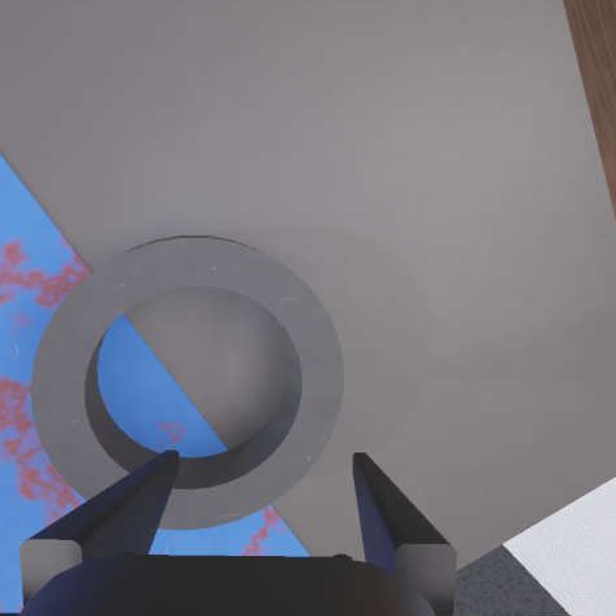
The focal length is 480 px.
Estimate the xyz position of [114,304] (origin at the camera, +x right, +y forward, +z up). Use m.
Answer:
(-0.065, 0.158, 0.001)

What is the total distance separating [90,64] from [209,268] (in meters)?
0.084

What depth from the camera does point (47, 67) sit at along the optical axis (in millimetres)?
162

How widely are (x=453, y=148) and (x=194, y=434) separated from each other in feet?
0.534

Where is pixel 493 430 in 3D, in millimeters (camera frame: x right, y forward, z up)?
(90, 235, -60)

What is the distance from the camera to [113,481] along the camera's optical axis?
0.169 m

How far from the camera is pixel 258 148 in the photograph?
0.184 metres

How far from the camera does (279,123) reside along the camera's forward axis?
0.184m

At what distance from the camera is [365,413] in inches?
8.53

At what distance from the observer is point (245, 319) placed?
0.195 m

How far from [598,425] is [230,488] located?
193mm

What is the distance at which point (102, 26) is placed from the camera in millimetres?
163

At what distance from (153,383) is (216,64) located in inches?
4.91

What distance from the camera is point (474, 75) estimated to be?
0.199m

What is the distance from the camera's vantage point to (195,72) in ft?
0.568

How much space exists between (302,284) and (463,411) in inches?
4.36

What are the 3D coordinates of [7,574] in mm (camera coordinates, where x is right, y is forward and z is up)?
(-120, 191, -106)
